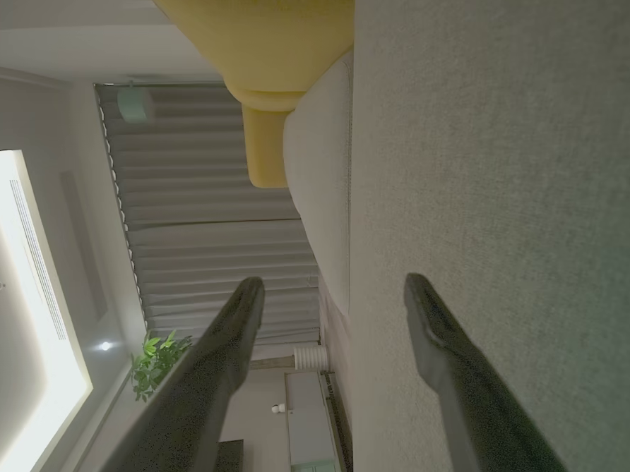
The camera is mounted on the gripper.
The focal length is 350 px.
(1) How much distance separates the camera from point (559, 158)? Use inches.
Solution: roughly 4.6in
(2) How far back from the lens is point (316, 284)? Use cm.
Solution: roughly 433.1cm
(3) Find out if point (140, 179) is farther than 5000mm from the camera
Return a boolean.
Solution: false
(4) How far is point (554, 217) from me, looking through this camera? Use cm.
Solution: roughly 12.0cm
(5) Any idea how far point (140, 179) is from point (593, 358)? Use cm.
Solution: roughly 419.5cm
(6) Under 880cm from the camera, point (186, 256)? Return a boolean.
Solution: true
